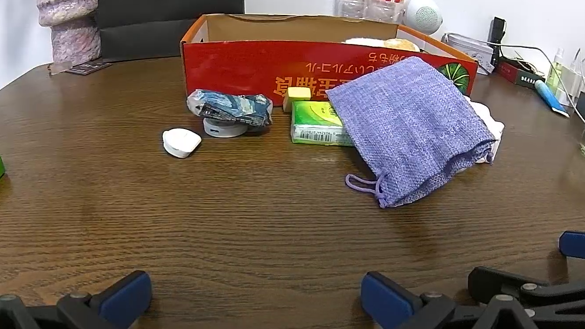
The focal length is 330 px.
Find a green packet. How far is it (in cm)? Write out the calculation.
Position in the image: (314, 120)
Opposite edges: (291, 122), (342, 124)
Apparent size = sqrt((342 - 291)^2 + (124 - 122)^2) = 51 px
True size ≈ 4.2 cm
Distance from the camera = focal length * true size / apparent size = 330 * 4.2 / 51 = 27.2 cm
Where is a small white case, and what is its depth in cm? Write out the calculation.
Position in the image: (180, 142)
Opposite edges: (162, 143), (200, 143)
Apparent size = 200 - 162 = 38 px
True size ≈ 3.0 cm
Distance from the camera = focal length * true size / apparent size = 330 * 3.0 / 38 = 26.1 cm
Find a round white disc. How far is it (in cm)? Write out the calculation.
Position in the image: (222, 129)
Opposite edges: (203, 125), (243, 134)
Apparent size = sqrt((243 - 203)^2 + (134 - 125)^2) = 41 px
True size ≈ 3.5 cm
Distance from the camera = focal length * true size / apparent size = 330 * 3.5 / 41 = 28.2 cm
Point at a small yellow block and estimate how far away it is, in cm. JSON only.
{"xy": [298, 94], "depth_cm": 28.4}
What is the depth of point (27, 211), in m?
0.197
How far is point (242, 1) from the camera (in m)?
0.455
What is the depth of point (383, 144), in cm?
21.9
